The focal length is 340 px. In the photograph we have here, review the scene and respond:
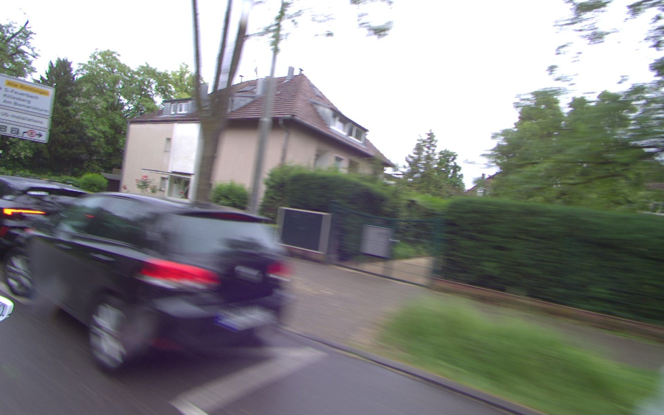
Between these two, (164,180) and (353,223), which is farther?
(164,180)

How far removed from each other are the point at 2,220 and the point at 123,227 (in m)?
4.33

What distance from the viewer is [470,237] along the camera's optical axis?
7682 mm

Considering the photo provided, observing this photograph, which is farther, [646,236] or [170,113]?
[170,113]

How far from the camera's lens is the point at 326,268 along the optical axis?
352 inches

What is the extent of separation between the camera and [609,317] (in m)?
6.24

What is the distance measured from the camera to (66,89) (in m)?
32.7

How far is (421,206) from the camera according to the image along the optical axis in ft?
51.7

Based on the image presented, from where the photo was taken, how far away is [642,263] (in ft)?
20.0

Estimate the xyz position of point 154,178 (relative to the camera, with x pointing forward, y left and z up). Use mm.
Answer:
(24057, 12611, 2622)

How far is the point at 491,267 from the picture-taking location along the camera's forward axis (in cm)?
738

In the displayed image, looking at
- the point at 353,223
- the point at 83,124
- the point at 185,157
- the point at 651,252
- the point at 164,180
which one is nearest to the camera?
the point at 651,252

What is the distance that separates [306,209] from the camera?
10.7m

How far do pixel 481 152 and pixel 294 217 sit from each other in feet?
19.6

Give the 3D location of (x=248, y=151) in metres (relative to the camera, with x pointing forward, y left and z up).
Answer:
(19.88, 4.95, 3.63)

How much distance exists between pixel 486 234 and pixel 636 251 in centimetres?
251

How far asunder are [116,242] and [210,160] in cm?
440

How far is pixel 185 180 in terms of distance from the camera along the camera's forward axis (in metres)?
22.5

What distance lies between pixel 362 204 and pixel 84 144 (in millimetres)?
34289

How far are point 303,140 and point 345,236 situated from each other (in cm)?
1043

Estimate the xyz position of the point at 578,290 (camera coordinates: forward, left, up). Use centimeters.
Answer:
(666, -479, -138)

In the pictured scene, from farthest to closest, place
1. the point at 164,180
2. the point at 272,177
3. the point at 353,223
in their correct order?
the point at 164,180 → the point at 272,177 → the point at 353,223
